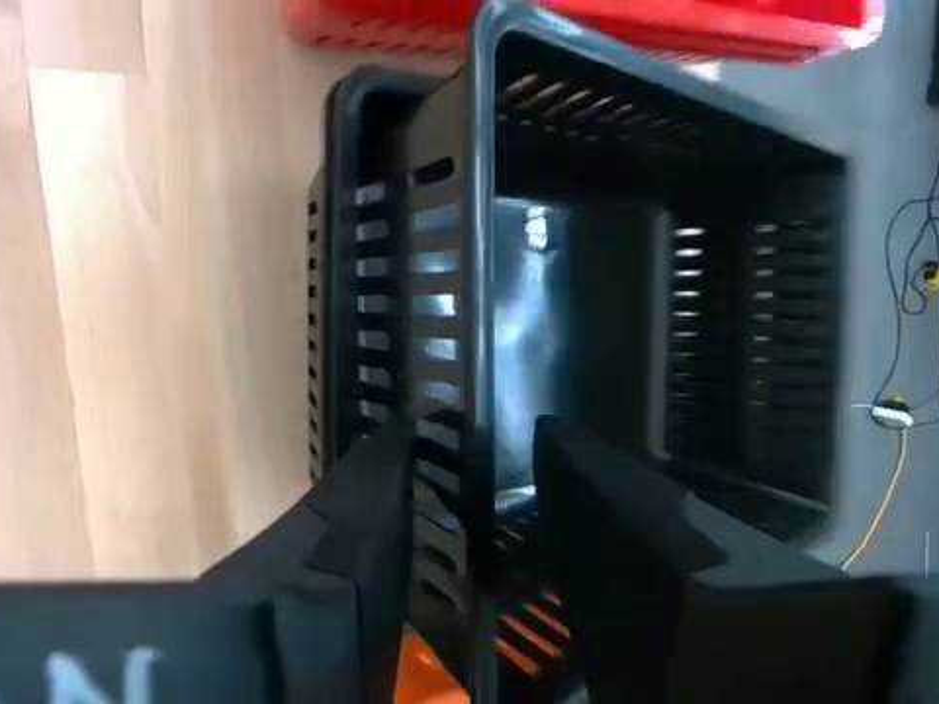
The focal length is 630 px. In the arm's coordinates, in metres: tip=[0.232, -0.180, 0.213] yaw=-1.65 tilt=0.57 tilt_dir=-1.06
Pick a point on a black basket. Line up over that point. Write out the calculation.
Black basket: at (646, 294)
Where the gripper would land: (467, 459)
Offset right in the picture ≈ 0.169 m
Offset up in the picture ≈ 0.036 m
Picture right, in the arm's axes = (cos(yaw), sin(yaw)) = (cos(-1.65), sin(-1.65)) = (-0.079, -0.997)
Picture up, in the arm's axes = (-sin(yaw), cos(yaw)) = (0.997, -0.079)
Move = offset right × picture right + offset up × picture up = 0.169 × (-0.079, -0.997) + 0.036 × (0.997, -0.079) = (0.023, -0.171) m
Target = tip + move = (0.232, -0.180) + (0.023, -0.171) = (0.255, -0.351) m
Length of the move = √(0.023² + (-0.171)²) = 0.173 m
Lined up to begin with (within 0.02 m)? 0.173 ≥ 0.02, so no
